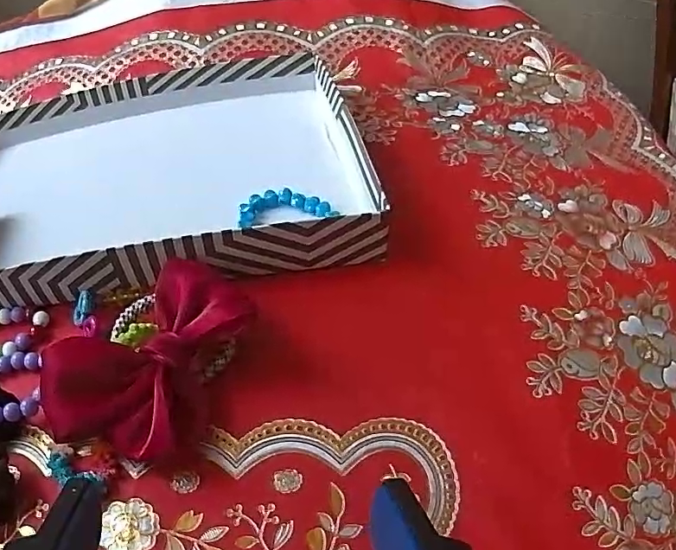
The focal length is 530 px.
When the spot at (378,304) and the spot at (424,175) are compared by distance to the camera, the closer is the spot at (378,304).
Of the spot at (84,11) and the spot at (606,427), the more distant from the viewpoint is the spot at (84,11).
The camera sees the spot at (619,159) at a depth of 398 millimeters.
distance from the spot at (606,427) to the spot at (84,11) is roughly 628 millimeters
The distance between the lens and the spot at (280,264) is 287 millimeters.
The range from the camera to the spot at (571,524) is 199 millimeters.
